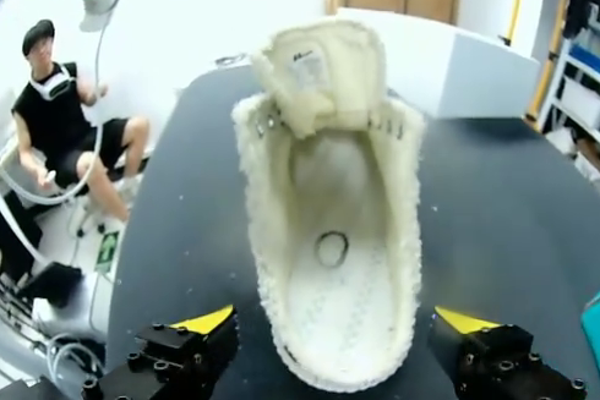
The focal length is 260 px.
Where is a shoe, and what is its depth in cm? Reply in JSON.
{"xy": [328, 147], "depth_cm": 25.2}
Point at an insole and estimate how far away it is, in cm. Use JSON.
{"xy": [339, 300], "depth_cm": 14.4}
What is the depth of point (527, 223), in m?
0.213
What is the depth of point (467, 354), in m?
0.071
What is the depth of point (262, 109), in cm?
12.7
